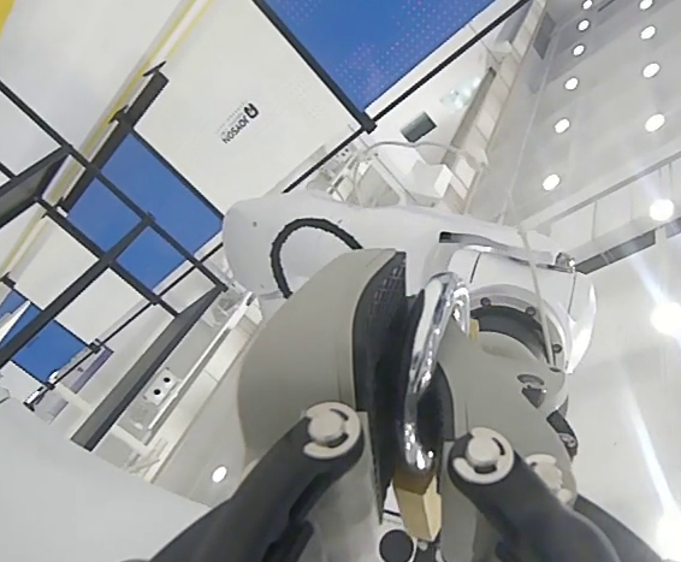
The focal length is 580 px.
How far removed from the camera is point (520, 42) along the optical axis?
37.835 feet

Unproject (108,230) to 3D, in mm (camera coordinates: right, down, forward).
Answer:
(-1916, -416, 5092)

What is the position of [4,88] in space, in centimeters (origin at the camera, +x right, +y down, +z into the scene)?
(-120.2, -68.8, 223.1)

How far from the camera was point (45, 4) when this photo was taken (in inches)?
86.66

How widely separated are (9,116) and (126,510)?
2856 millimetres

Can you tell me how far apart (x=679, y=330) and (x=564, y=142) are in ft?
15.188

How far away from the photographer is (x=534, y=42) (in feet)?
39.752

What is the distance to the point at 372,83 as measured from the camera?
3.423 m

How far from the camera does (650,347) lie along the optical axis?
8.257 m

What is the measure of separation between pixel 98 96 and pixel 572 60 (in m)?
11.078

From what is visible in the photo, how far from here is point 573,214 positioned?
33.546 feet

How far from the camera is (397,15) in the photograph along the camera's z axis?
311.7 centimetres

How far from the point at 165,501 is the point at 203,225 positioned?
14.932 feet

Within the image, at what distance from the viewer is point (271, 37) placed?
3.626m

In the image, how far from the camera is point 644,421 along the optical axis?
7.849m

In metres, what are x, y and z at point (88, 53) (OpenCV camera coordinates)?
(-1.202, -1.088, 2.958)
